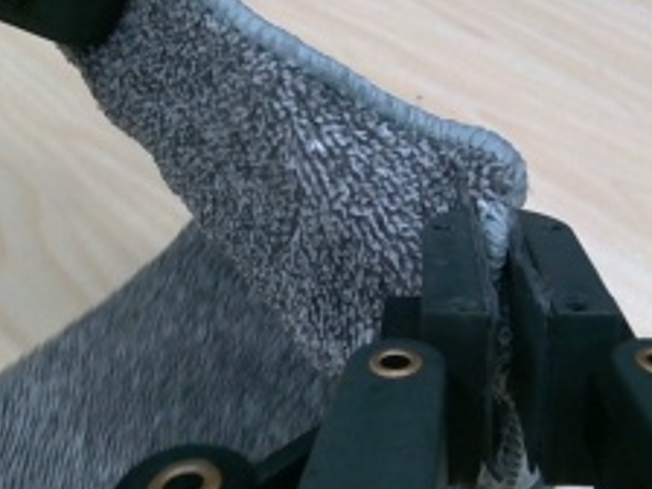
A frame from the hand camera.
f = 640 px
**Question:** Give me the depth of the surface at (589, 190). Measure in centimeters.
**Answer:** about 25.8 cm

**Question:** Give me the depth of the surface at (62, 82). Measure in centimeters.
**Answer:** about 33.0 cm

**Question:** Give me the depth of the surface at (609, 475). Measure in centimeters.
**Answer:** about 6.8 cm

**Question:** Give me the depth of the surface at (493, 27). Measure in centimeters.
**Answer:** about 34.1 cm

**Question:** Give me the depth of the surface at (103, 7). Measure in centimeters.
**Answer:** about 14.0 cm

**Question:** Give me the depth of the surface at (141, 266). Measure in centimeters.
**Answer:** about 25.3 cm

